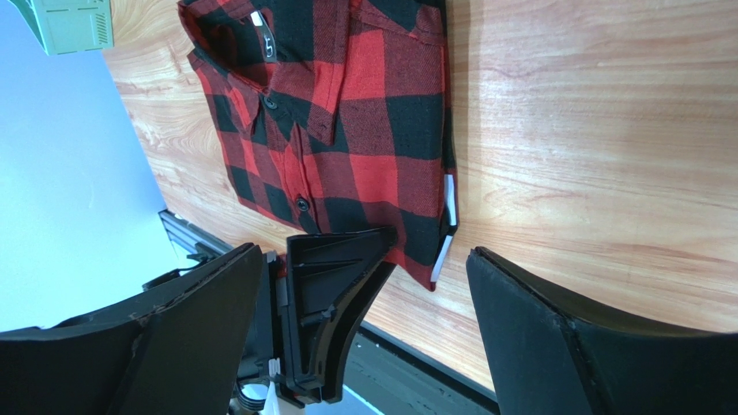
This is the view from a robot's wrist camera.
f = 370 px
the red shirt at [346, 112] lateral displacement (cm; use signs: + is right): -1
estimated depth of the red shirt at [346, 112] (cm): 25
